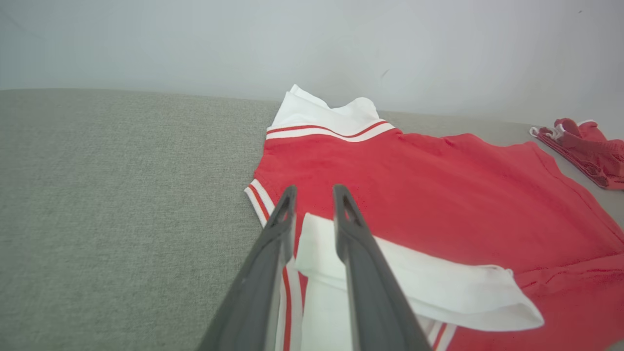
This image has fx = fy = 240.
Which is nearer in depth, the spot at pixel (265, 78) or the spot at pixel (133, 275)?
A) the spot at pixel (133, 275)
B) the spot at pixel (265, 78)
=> A
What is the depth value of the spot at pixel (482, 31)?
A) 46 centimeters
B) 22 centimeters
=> A
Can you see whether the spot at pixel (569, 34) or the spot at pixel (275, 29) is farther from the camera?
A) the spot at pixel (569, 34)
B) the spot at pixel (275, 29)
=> A
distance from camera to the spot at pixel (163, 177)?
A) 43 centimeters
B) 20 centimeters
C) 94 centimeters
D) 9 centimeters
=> B
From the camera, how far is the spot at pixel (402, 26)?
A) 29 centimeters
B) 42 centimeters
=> B
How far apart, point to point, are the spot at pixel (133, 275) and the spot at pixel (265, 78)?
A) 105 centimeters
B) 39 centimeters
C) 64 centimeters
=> B
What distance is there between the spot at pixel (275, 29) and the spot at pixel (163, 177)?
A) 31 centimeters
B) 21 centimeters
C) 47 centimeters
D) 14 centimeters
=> A
